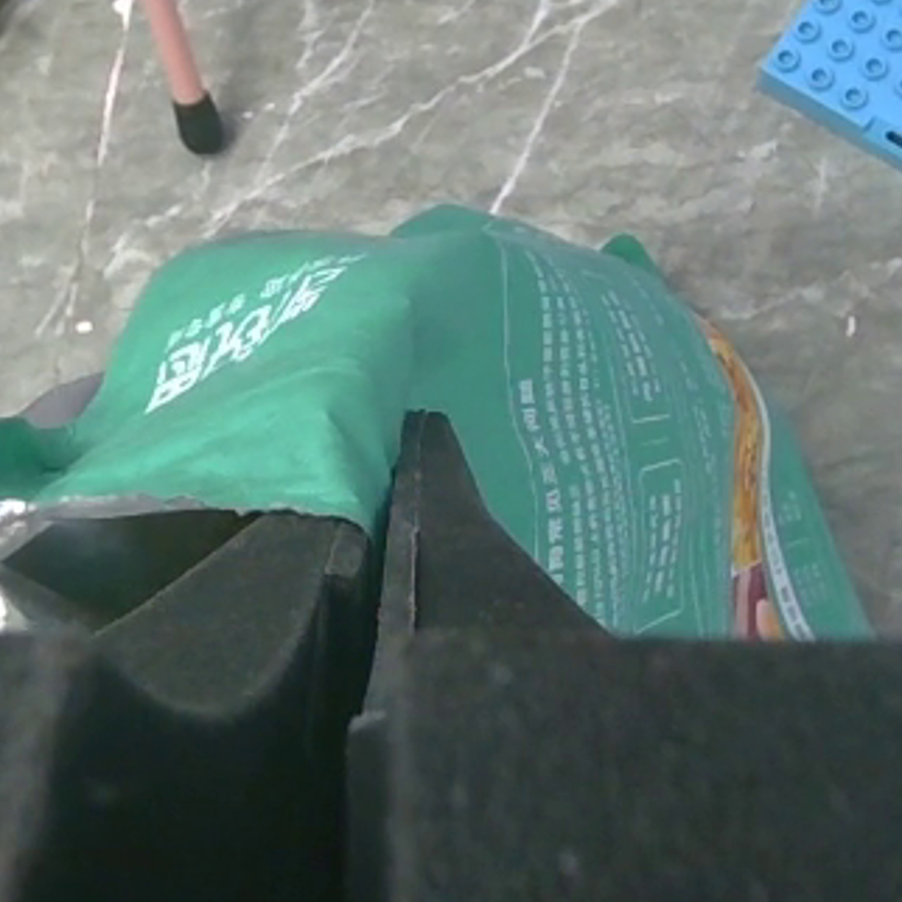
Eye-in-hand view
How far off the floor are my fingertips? The drop is 354 millimeters.
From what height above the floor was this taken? The camera is at 500 millimeters.
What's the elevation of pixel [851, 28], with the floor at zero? It's 21 millimeters up.
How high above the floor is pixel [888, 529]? Its height is 0 millimeters.
